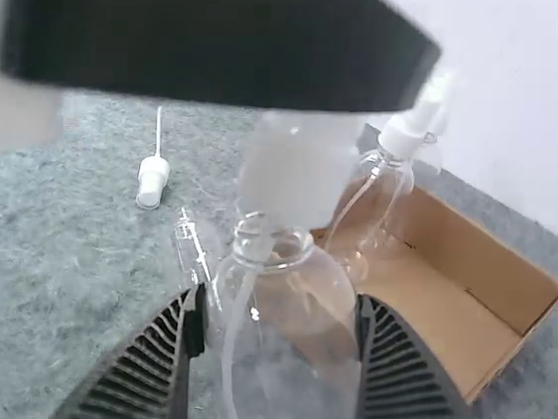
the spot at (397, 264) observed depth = 352 millimetres
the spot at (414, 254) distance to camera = 365 millimetres
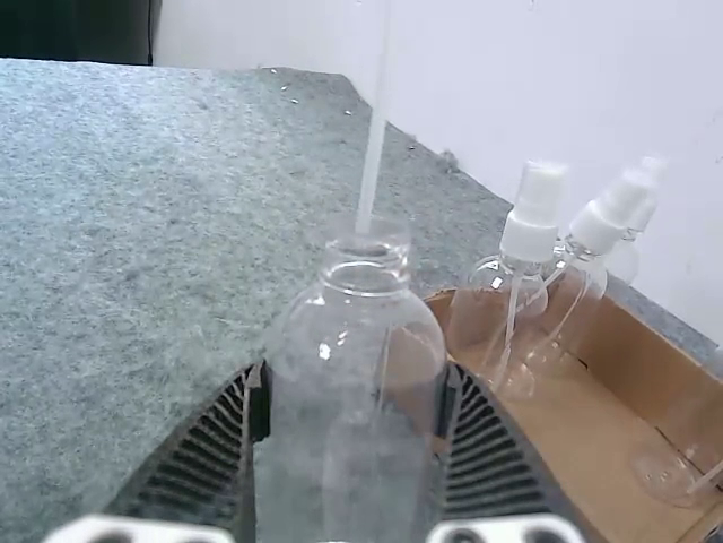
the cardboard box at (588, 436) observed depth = 304 millimetres
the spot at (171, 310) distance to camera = 295 millimetres
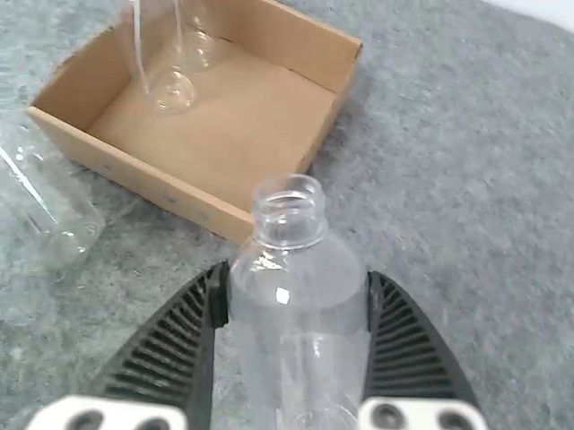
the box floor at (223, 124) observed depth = 309 millimetres
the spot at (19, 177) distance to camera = 273 millimetres
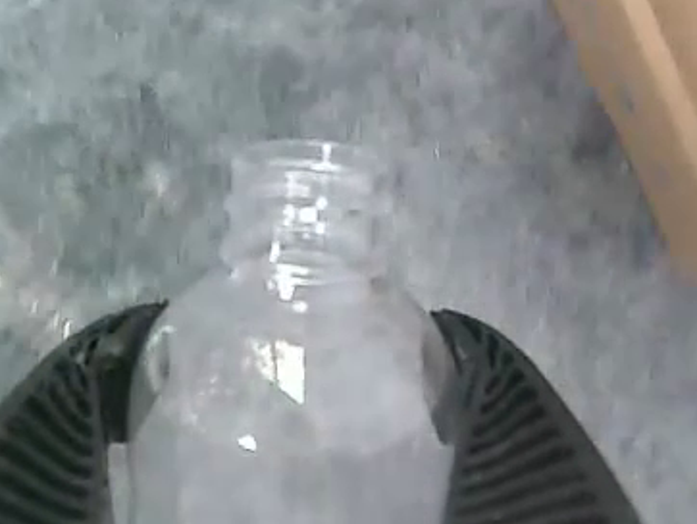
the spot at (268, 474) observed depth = 108 millimetres
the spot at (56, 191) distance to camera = 235 millimetres
